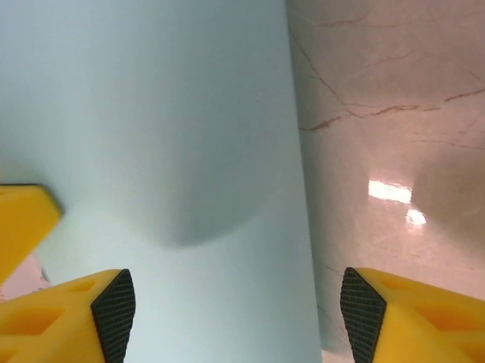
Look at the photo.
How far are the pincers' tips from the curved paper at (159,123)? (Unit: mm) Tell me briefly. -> Estimated at 59 millimeters.
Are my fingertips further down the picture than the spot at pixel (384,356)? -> No.
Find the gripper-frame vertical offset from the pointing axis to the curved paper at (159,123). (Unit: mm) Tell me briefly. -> You'd move 32 millimeters up.
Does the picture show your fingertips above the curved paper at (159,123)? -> No.
